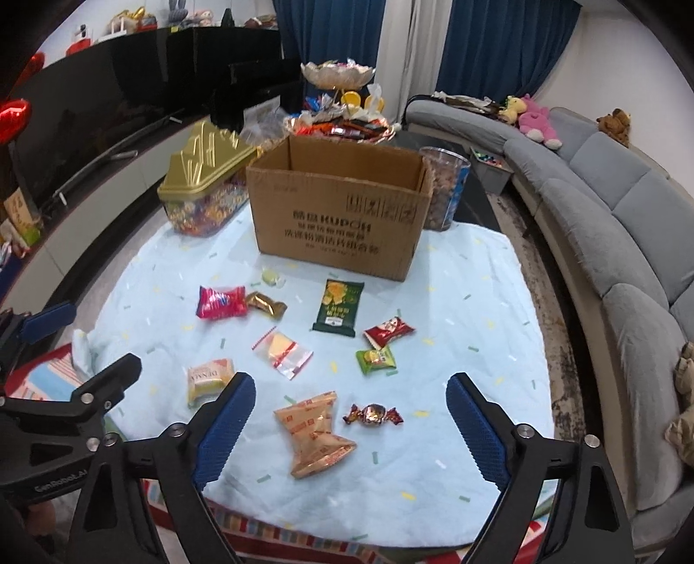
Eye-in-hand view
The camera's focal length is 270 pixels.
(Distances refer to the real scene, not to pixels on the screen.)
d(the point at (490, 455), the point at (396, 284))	0.327 metres
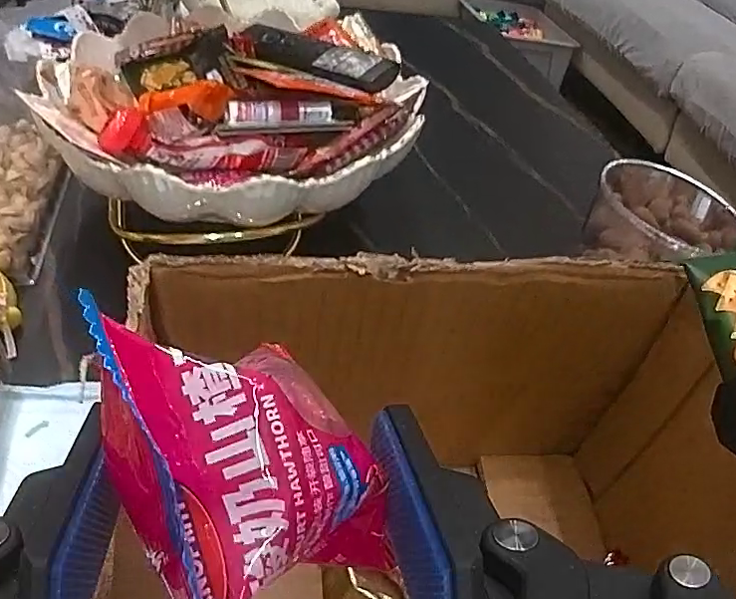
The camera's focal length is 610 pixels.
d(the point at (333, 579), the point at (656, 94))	1.293 metres
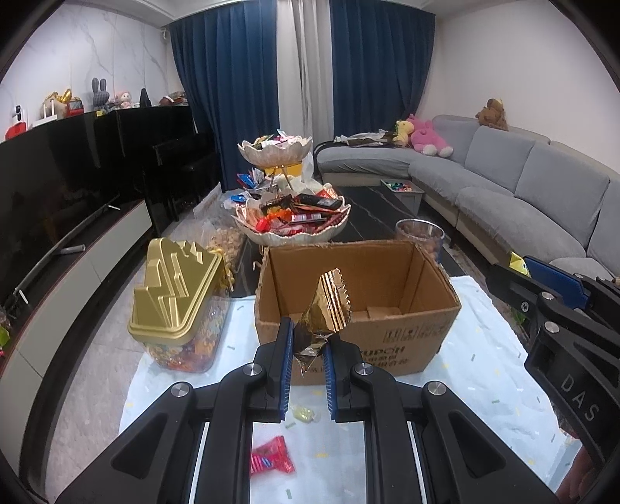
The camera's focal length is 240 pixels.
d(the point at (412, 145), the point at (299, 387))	2.475 metres
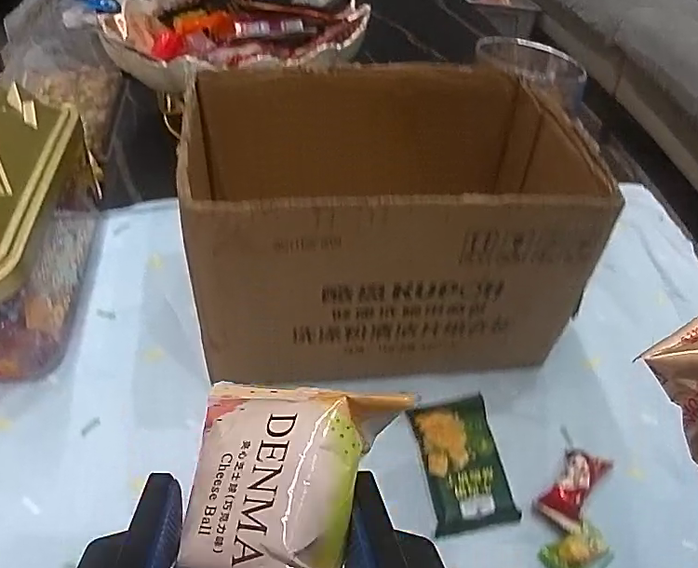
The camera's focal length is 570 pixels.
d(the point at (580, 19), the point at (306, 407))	1.600 metres
